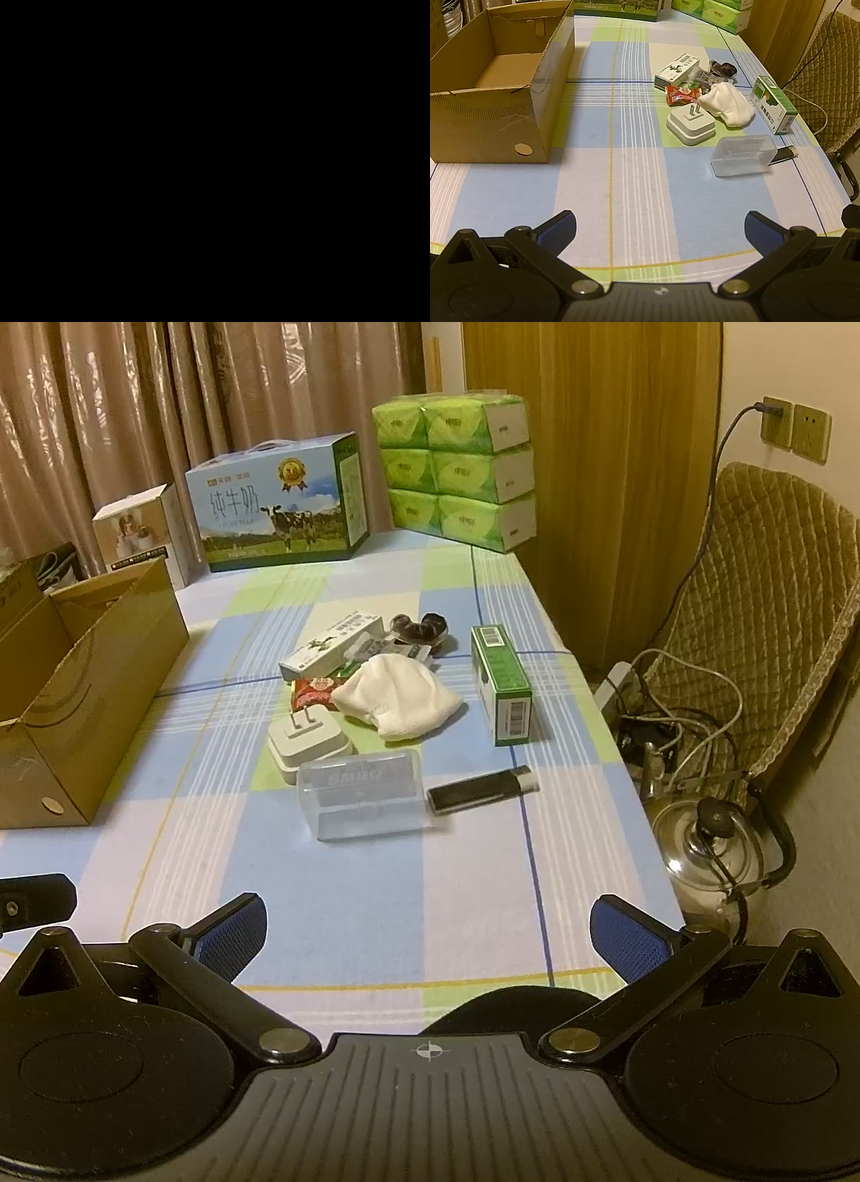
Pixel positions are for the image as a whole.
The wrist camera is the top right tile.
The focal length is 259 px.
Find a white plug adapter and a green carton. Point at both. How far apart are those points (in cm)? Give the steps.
White plug adapter: pixel (690, 126), depth ≈ 38.4 cm
Green carton: pixel (774, 104), depth ≈ 43.5 cm
Difference in the image plane ≈ 16.9 cm
Depth difference = 43.5 − 38.4 = 5.1 cm
Total distance = √(difference in the image plane² + depth difference²) = √(16.9² + 5.1²) = 17.7 cm
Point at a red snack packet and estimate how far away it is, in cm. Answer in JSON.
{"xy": [681, 94], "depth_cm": 45.4}
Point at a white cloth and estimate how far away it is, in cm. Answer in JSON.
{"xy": [728, 104], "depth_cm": 42.6}
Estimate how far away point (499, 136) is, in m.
0.281
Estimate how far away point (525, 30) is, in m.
0.477
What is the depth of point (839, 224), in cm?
32.3
